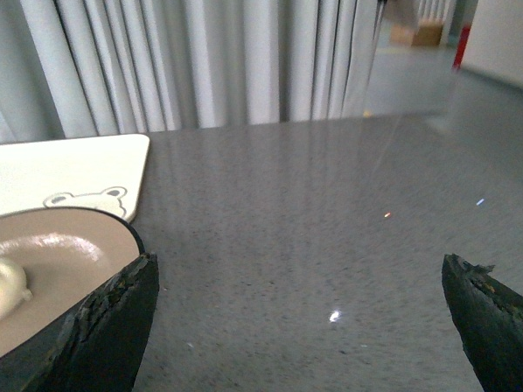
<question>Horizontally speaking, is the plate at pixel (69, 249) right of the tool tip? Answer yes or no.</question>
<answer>No.</answer>
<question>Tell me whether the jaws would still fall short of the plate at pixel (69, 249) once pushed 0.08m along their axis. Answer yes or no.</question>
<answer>Yes.</answer>
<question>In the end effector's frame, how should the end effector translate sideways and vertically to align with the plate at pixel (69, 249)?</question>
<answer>Left by 0.192m / down by 0.145m.</answer>
